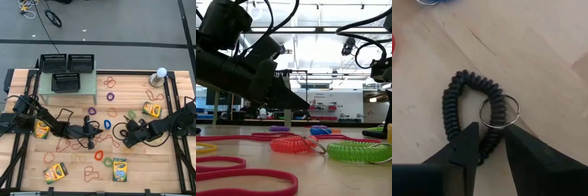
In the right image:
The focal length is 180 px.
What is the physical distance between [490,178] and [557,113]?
0.187 feet

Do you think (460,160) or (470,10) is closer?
(460,160)

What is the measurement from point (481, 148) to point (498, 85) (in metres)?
0.040

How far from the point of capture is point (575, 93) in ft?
0.371

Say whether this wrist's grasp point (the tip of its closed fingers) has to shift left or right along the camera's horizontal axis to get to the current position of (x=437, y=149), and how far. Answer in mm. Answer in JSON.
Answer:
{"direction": "left", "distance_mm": 38}

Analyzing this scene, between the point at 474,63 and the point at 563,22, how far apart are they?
66 millimetres

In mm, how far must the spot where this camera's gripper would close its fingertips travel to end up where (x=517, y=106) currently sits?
20

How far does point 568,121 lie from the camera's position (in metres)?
0.111

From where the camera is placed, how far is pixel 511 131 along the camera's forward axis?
0.094 metres

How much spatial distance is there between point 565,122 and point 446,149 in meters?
0.076

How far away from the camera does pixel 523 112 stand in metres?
0.113

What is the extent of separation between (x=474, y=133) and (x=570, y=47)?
3.33 inches

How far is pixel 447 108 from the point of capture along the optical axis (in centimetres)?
10.8

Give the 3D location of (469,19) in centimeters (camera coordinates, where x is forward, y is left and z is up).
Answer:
(12.5, 1.5, 5.6)

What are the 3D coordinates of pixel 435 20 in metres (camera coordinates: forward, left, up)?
(0.127, 0.040, 0.057)

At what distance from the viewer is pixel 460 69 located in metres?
0.120

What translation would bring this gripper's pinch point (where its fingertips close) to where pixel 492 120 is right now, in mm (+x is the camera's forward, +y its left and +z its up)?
(-4, 2, 6)

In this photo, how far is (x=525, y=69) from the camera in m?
0.117

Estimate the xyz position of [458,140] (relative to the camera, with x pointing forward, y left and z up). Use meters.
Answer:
(0.077, 0.014, -0.019)

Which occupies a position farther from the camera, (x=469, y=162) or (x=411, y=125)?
(x=411, y=125)

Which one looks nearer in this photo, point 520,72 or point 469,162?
point 469,162

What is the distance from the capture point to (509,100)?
115mm

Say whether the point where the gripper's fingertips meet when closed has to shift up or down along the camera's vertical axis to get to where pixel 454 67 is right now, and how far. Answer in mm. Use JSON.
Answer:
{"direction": "up", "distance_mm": 40}

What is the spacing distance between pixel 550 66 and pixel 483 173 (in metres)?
0.080

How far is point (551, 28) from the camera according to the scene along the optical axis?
121 millimetres
